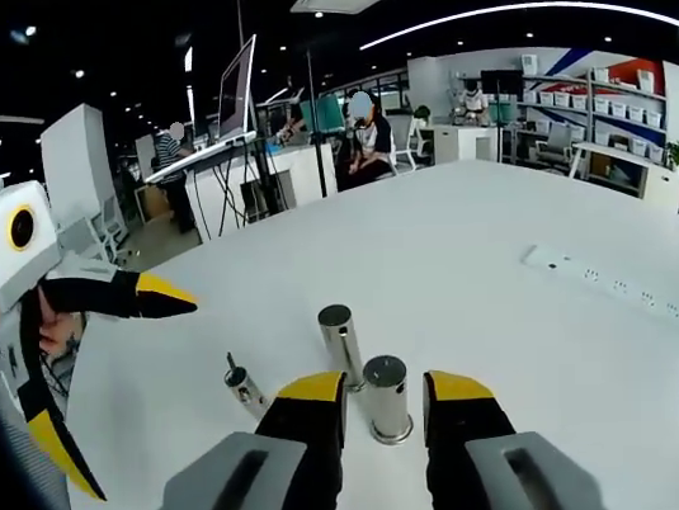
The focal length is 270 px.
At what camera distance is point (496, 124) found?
318.8cm

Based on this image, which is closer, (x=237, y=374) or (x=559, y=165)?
(x=237, y=374)

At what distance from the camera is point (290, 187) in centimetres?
202.7

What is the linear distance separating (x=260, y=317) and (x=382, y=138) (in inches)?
91.44

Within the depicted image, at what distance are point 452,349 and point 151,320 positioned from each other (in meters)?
0.34

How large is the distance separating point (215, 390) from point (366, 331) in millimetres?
137

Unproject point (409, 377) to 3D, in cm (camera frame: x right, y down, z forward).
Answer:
(4.7, 8.6, 16.9)

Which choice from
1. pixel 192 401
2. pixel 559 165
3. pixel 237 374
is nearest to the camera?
pixel 237 374

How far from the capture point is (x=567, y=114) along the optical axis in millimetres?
2916

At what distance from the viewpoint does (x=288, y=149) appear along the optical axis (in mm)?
2164

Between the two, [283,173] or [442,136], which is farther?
[442,136]

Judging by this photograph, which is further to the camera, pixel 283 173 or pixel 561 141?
pixel 561 141

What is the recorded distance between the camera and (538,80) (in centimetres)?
321.3

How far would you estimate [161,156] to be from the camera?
268.7 centimetres

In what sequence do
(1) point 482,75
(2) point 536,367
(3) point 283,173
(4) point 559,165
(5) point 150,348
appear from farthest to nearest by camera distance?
(4) point 559,165, (1) point 482,75, (3) point 283,173, (5) point 150,348, (2) point 536,367

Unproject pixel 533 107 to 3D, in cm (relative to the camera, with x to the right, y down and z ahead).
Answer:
(352.3, -281.3, 346.8)

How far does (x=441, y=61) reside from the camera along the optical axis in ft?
15.02

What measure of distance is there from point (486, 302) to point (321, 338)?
0.15m

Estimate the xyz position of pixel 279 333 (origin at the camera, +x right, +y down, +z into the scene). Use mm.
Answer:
(-55, 70, 233)

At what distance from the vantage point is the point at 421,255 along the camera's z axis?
31.3cm

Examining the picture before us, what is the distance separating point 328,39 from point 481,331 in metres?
2.04

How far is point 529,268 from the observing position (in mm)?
247

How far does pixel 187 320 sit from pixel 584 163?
16.316 feet
